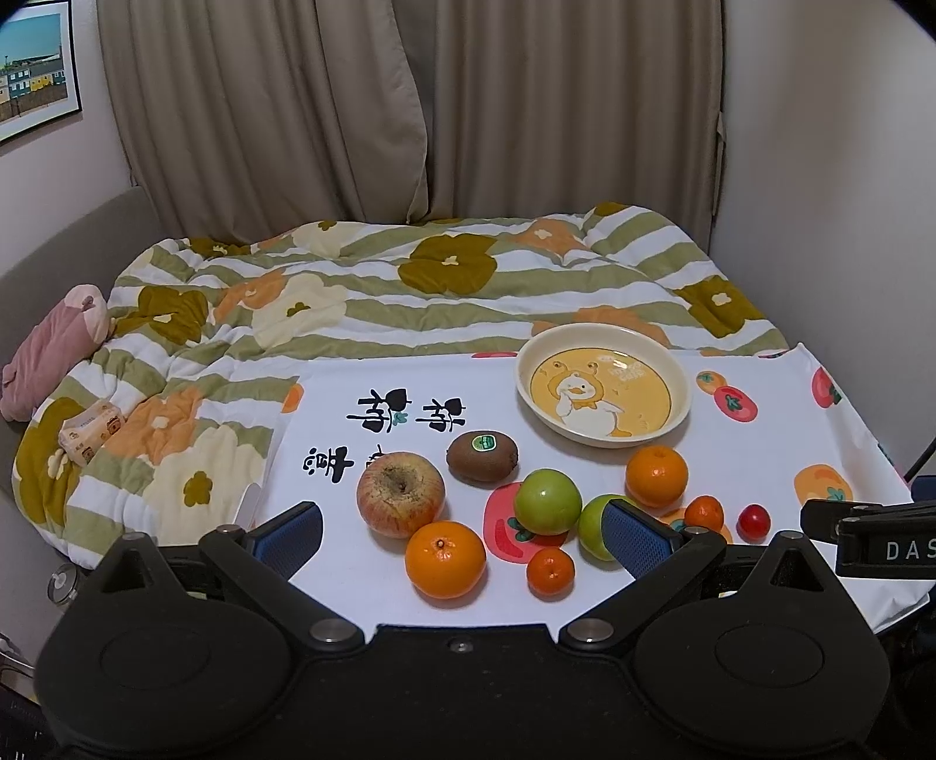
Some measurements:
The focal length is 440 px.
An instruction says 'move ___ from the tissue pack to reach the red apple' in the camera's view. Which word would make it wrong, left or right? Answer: Left
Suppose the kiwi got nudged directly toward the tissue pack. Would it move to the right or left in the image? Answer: Left
